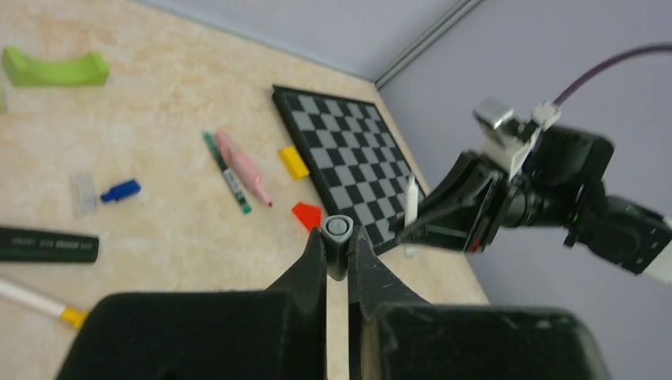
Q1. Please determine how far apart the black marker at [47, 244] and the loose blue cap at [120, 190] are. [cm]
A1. 7.4 centimetres

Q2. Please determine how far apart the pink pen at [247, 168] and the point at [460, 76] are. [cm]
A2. 63.2 centimetres

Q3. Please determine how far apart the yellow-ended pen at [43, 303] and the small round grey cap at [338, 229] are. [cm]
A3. 25.6 centimetres

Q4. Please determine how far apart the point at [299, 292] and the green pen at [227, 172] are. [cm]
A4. 36.3 centimetres

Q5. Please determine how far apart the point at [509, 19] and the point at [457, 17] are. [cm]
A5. 11.9 centimetres

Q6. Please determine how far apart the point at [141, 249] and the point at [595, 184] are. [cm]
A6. 45.8 centimetres

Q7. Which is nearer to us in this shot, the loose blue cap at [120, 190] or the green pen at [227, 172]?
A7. The loose blue cap

